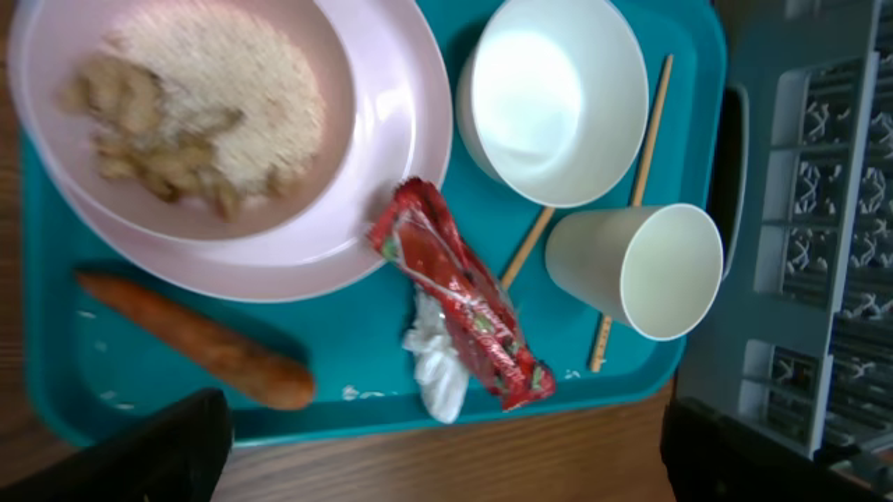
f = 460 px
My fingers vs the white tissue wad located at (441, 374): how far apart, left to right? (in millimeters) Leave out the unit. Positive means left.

3

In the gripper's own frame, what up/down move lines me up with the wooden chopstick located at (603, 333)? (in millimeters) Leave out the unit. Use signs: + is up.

-132

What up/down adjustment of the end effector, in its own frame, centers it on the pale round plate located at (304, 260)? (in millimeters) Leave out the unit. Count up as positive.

-41

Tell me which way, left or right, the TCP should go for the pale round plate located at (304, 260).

left

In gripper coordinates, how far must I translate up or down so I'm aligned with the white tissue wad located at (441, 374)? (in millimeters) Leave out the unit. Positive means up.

-108

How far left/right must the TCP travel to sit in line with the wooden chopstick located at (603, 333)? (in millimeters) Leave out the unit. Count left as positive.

-116

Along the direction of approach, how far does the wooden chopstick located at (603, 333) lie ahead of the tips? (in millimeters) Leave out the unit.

207

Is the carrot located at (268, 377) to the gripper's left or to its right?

left

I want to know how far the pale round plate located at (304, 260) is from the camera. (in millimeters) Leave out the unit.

247

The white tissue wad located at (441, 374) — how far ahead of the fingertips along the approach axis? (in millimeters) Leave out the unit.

135

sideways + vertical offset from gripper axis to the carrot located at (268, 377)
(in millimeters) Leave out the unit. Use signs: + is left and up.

90, -84

